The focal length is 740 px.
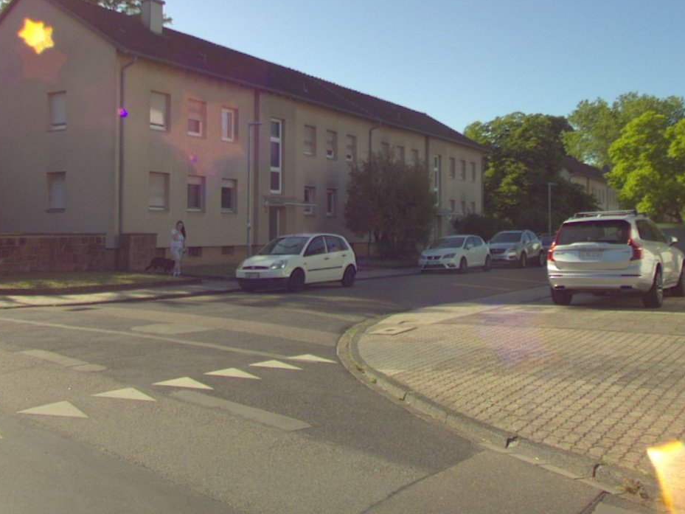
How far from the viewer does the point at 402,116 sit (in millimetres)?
48638

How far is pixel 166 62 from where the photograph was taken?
81.4 feet

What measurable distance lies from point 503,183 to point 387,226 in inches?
1166

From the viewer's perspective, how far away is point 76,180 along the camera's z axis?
79.3ft

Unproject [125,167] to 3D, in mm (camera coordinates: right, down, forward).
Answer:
(-7229, -2900, 23805)

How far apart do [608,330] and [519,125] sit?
55369 millimetres

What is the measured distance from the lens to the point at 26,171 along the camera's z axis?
25493mm

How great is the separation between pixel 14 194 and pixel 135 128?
578 cm

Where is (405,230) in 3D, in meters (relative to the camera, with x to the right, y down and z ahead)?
(2.58, -1.11, 31.44)

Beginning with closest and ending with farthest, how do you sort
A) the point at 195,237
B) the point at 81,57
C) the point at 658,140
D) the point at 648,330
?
the point at 648,330 < the point at 81,57 < the point at 195,237 < the point at 658,140

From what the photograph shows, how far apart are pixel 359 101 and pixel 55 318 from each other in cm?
3438

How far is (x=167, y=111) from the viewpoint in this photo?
84.1 ft

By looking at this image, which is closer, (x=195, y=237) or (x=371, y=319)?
(x=371, y=319)

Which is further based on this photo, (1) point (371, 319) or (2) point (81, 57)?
(2) point (81, 57)

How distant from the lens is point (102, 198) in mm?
23578

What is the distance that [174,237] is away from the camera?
69.3 ft

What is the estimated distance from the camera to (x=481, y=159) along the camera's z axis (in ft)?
180

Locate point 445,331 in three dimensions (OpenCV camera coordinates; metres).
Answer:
(1.55, 1.09, 11.61)

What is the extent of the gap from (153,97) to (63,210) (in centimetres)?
497

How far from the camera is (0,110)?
86.0 feet

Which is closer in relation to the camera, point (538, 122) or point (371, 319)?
point (371, 319)

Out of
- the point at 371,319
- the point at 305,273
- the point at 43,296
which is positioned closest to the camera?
the point at 371,319

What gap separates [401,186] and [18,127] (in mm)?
15567
